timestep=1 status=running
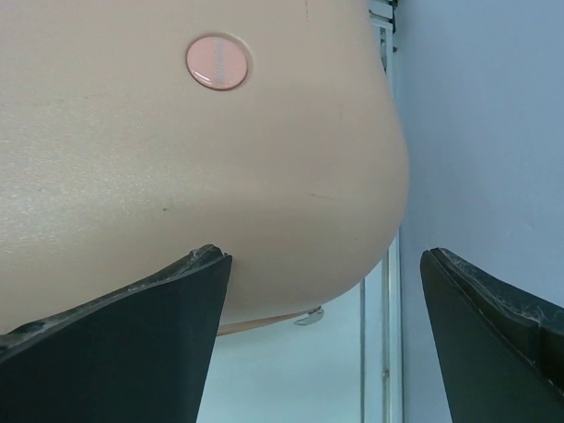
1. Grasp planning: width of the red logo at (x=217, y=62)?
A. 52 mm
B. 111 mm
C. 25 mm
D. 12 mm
C.
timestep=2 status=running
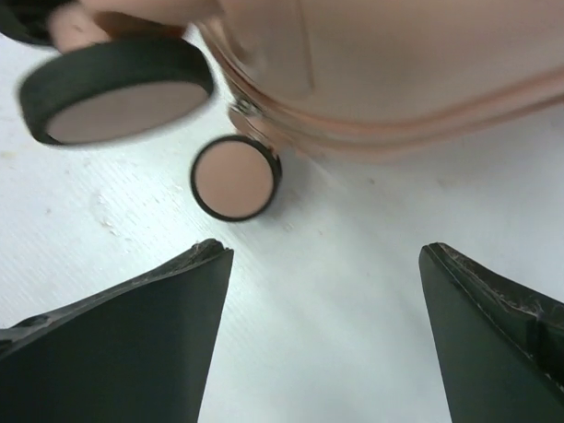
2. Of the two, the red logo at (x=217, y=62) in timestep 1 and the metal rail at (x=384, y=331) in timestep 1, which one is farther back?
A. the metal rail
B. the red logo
A.
